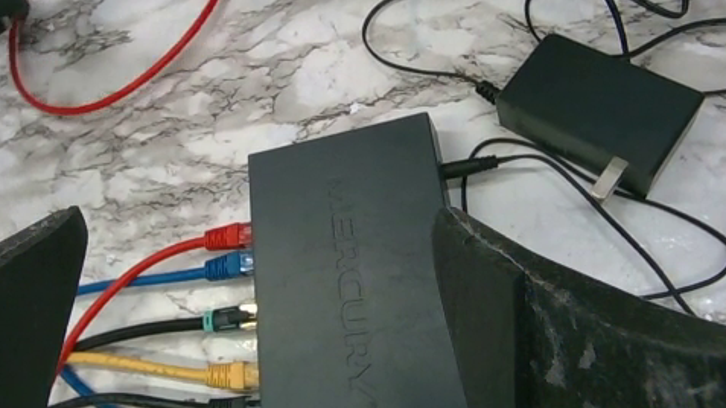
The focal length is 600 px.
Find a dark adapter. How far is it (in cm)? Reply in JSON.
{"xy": [600, 110], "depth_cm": 25.7}
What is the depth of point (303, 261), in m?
0.295
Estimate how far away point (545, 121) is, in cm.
26.5
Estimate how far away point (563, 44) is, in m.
0.275
